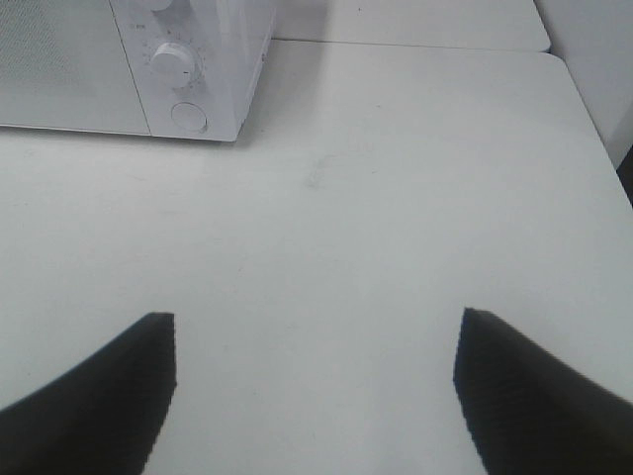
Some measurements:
Q1. Can you tell me whether the gripper should move up or down in the image to get closer to the microwave at <159, 68>?
A1. Up

Q2. After the gripper moves 81 centimeters in its pointing direction, are the fingertips beyond the point level with the round button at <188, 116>?
A2. Yes

Q3. To line the gripper up with the microwave at <159, 68> along the image's horizontal axis, should it move left or right?
A3. Left

Q4. left or right: which way should the round button move to be centred horizontally in the shot?
A4. Right

